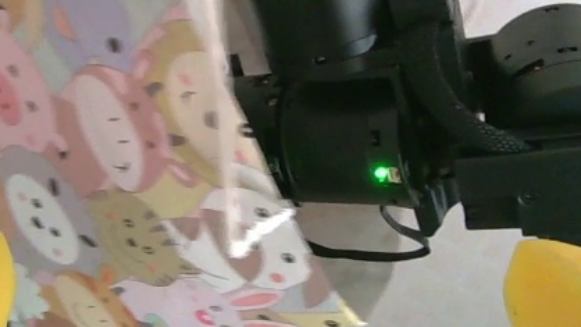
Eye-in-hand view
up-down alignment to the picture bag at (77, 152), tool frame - Down by 6 centimetres
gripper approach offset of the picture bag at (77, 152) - 12 centimetres
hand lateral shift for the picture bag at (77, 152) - Left by 8 centimetres
